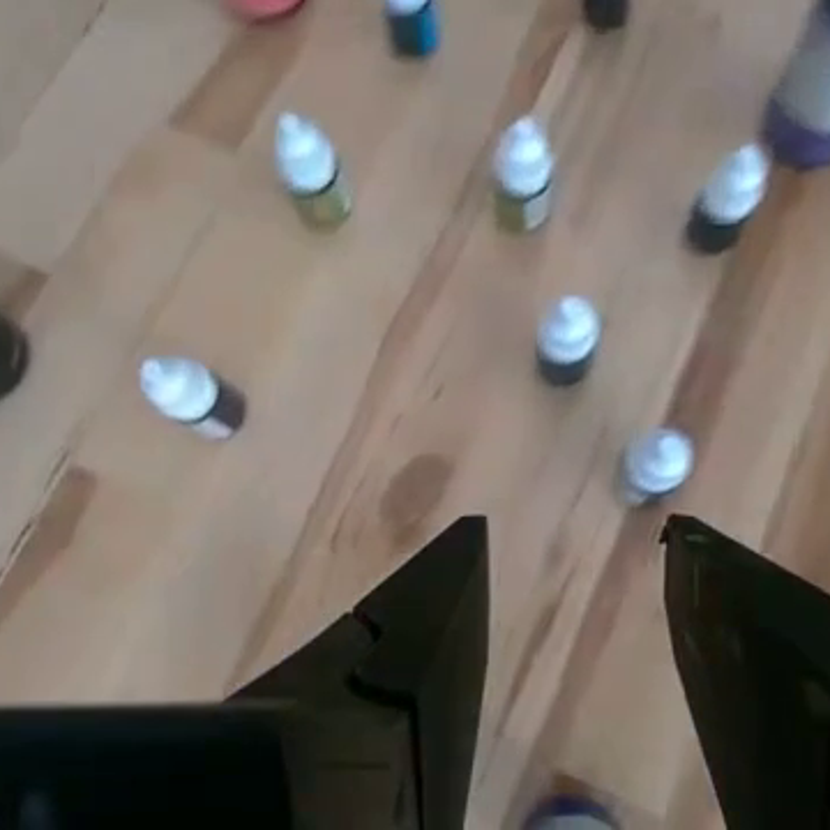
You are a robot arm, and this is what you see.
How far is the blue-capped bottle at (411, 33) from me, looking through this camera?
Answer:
10.8 inches
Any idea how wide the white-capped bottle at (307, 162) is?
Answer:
0.7 inches
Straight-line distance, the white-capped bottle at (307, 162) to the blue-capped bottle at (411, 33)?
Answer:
3.0 inches
